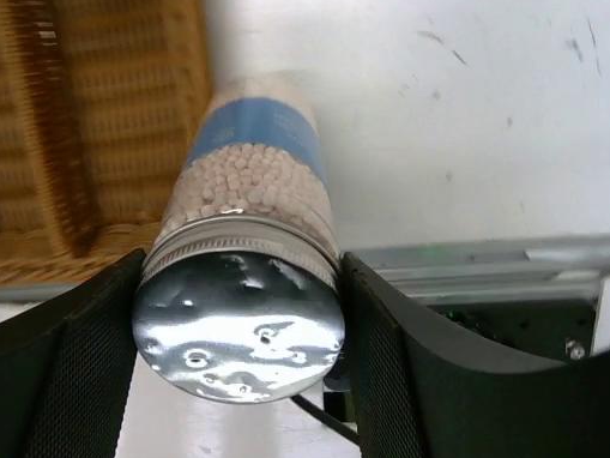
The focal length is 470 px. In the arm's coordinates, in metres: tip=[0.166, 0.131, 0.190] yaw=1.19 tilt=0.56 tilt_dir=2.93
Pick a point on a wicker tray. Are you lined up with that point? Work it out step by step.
Wicker tray: pixel (43, 98)
Spot straight below the gripper: (244, 263)
Error right in the image ~ -0.140 m
Error up in the image ~ 0.034 m
Image right, in the arm's axes = (cos(yaw), sin(yaw)) = (cos(1.19), sin(1.19)) = (0.372, 0.928)
Image up, in the arm's axes = (-sin(yaw), cos(yaw)) = (-0.928, 0.372)
Move = error right * image right + error up * image up = -0.140 * (0.372, 0.928) + 0.034 * (-0.928, 0.372) = (-0.084, -0.117) m
New position = tip + move = (0.166, 0.131) + (-0.084, -0.117) = (0.082, 0.014) m
Length of the move = sqrt((-0.084)**2 + (-0.117)**2) = 0.144 m
Lined up (within 0.02 m)? 0.144 >= 0.02, so no
